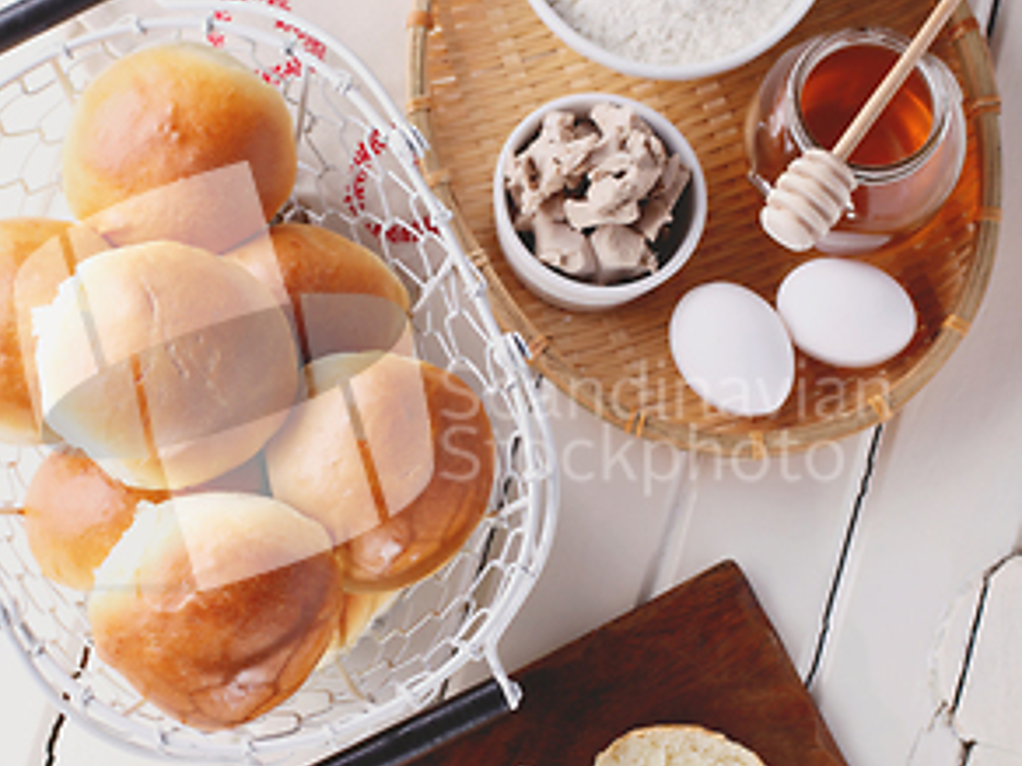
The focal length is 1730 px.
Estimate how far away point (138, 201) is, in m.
0.600
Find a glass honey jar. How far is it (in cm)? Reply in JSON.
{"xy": [883, 152], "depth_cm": 70.7}
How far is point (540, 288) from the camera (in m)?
0.707
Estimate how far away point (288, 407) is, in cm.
59.7
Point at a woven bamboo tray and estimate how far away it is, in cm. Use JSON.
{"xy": [631, 344], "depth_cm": 71.8}
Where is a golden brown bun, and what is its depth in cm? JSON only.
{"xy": [166, 365], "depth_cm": 56.5}
